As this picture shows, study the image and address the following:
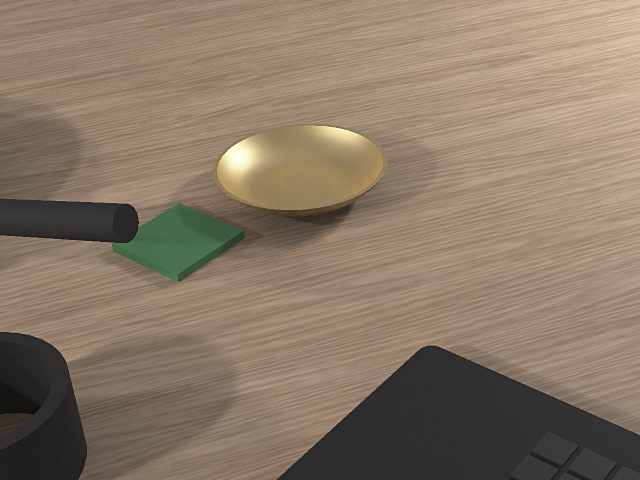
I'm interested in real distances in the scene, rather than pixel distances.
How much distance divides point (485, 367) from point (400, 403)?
51mm

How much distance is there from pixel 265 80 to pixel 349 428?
436mm

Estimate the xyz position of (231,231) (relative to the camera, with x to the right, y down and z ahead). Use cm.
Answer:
(-5.7, -0.5, 67.2)

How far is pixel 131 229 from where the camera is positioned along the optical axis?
0.579m

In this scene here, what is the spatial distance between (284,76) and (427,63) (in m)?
0.121

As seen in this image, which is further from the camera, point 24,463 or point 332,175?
point 332,175

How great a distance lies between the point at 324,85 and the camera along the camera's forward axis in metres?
0.861

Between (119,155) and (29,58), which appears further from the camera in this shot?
(29,58)

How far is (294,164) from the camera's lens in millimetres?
745

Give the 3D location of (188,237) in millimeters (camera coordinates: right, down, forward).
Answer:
(-84, -2, 669)

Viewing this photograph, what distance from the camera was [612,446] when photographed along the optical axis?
487mm

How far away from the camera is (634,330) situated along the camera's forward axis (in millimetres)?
576

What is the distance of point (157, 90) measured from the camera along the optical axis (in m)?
0.871

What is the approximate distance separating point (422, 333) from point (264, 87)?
1.142ft

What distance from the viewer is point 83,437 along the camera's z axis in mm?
516

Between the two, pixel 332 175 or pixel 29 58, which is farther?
pixel 29 58

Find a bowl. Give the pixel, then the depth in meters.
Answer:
[300, 169], 0.738 meters

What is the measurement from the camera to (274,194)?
0.712 m
